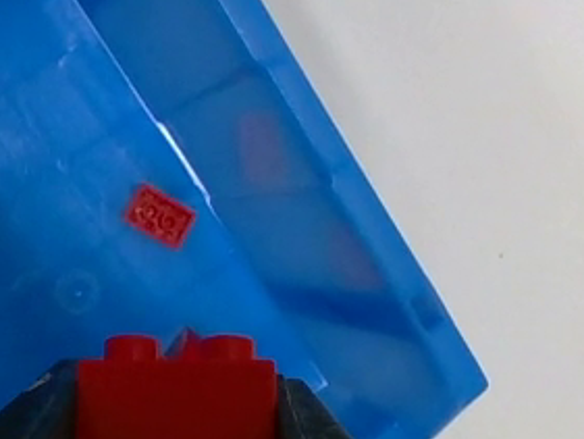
Q: At what distance from the camera does the point at <472, 383> appear in cm?
A: 24.1 centimetres.
Q: From this vantage point, how far off is the point at <368, 50> in cm?
A: 35.2 centimetres.
Q: What's the camera depth reading for the point at <464, 207> in cm?
A: 36.9 centimetres.
Q: Is the point at <223, 188> at a shallower depth than the point at <582, 111>? Reply YES or NO.
A: YES.
Q: Give me the depth of the point at <335, 327>. Give it in cm.
A: 29.0 centimetres.
Q: does the point at <404, 415> exceed 10 centimetres in distance from the camera
Reply YES or NO.
A: YES.
Q: How far off is the point at <582, 111> from the point at <368, 50> in cm?
A: 11.1 centimetres.
